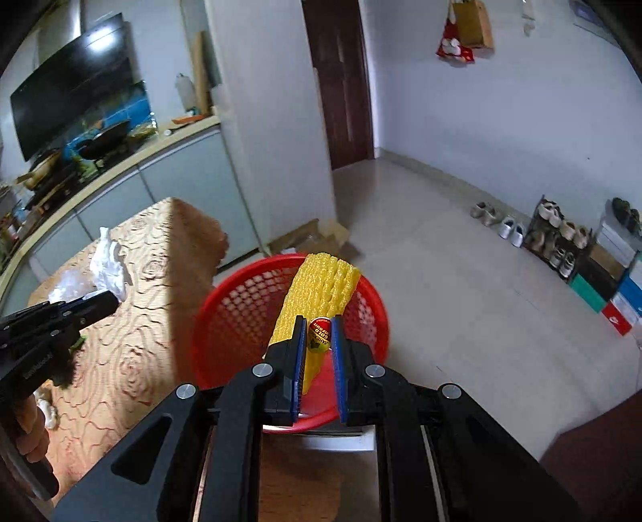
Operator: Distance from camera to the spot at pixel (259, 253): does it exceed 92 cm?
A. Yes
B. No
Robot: A
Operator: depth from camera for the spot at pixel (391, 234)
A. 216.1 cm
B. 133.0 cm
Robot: B
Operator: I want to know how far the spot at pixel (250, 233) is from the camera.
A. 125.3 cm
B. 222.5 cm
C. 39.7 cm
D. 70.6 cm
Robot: A
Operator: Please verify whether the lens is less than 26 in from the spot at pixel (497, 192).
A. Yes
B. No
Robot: B
